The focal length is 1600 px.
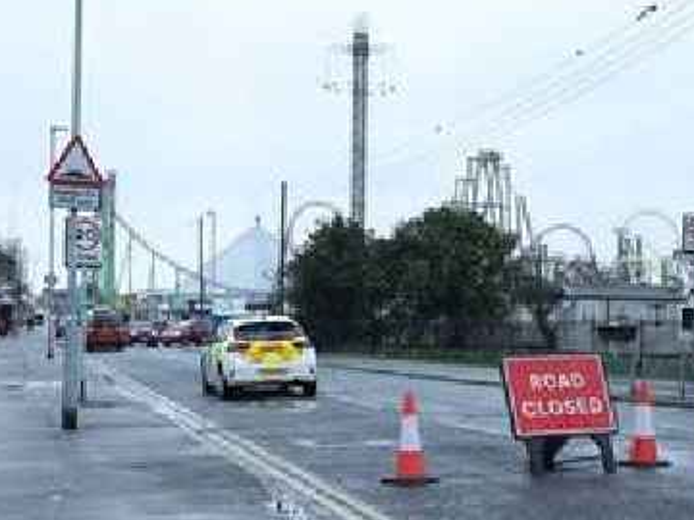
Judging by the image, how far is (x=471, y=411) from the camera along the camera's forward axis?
26.4m

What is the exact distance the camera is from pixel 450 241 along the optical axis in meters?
66.9

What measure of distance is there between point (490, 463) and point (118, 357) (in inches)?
1823

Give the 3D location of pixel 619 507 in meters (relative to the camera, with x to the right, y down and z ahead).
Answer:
(2.23, 2.03, 13.05)

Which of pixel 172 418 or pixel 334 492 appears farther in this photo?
pixel 172 418

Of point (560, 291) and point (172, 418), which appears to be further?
point (560, 291)

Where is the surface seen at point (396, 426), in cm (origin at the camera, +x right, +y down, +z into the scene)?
(69, 234, 2243)

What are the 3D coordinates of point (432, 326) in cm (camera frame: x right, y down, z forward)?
(371, 288, 6927)

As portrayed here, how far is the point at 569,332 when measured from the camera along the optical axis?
61279 mm

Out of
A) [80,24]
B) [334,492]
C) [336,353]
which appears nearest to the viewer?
[334,492]

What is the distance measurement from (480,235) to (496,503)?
54.3 metres

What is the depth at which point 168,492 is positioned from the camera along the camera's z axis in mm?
14380

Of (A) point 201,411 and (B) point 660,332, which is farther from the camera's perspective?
(B) point 660,332

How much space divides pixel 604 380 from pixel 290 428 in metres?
6.63

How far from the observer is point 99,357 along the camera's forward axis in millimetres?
62519

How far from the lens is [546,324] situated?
64.4m

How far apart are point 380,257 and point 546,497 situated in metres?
57.8

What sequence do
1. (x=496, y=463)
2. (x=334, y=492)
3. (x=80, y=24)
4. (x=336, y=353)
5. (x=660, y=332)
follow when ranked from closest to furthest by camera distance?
(x=334, y=492), (x=496, y=463), (x=80, y=24), (x=660, y=332), (x=336, y=353)

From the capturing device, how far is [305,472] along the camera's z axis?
16039 mm

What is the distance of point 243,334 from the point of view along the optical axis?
30795 mm

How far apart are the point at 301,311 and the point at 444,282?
39.8 ft

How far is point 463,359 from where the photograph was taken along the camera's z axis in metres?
57.5

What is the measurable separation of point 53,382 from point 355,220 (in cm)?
4185
